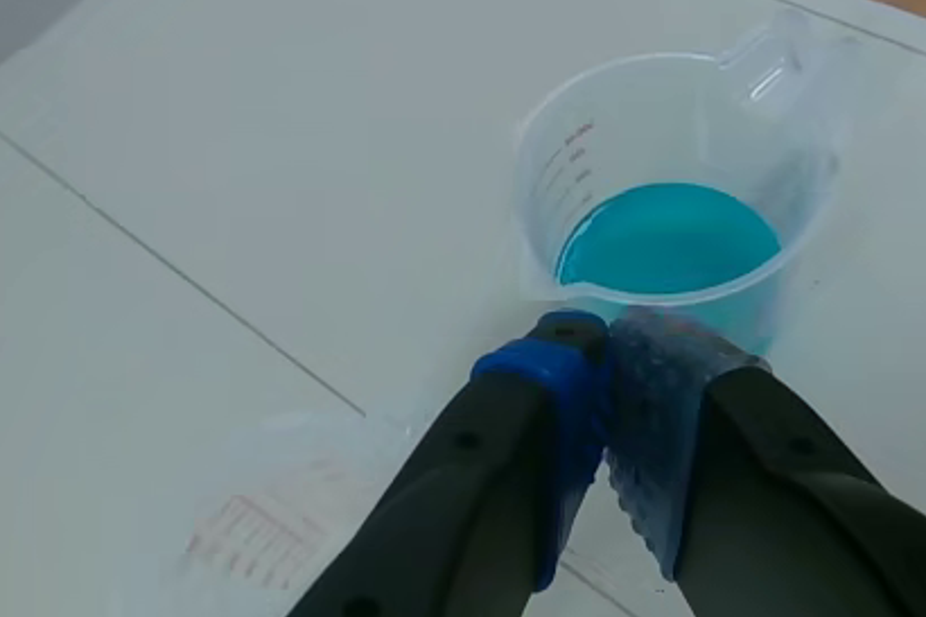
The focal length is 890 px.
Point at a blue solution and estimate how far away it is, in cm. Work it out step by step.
Pixel: (662, 238)
Edges: (570, 238), (778, 238)
Size in pixels = 778 - 570 = 208 px
Physical size: about 7.3 cm
Distance = focal length * physical size / size in pixels = 890 * 7.3 / 208 = 31.2 cm
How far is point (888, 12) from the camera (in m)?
0.38
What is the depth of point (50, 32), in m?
0.47
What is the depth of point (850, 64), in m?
0.37
